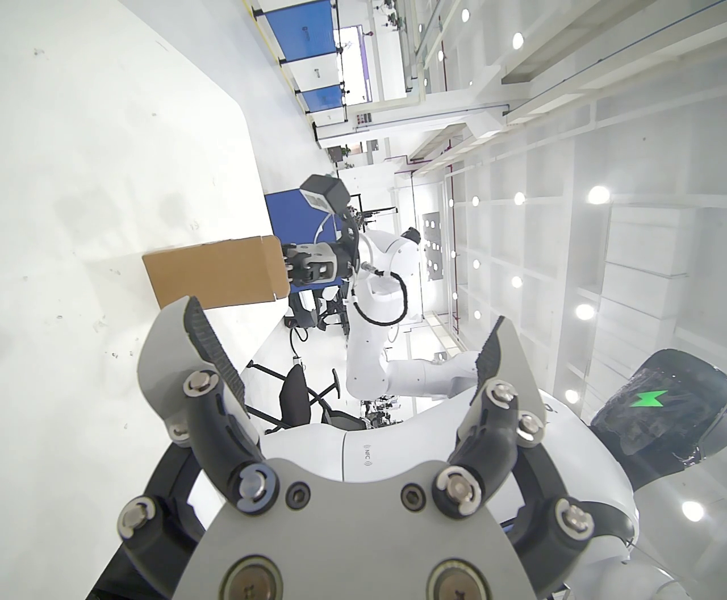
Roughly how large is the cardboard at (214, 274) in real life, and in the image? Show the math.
Actual size ≈ 17.3 cm
Endpoints: (150, 282), (285, 266)
Size in the image = √((285 - 150)² + (282 - 266)²) = 136 px
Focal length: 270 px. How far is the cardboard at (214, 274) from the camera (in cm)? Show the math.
Distance from the camera = focal length × actual size / size in the image = 270 × 17.3 / 136 = 34.3 cm
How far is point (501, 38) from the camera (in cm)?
426.7
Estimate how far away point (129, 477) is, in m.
0.263
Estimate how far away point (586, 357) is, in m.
4.968
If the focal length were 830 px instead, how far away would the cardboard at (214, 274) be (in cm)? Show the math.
Distance from the camera = focal length × actual size / size in the image = 830 × 17.3 / 136 = 105.6 cm
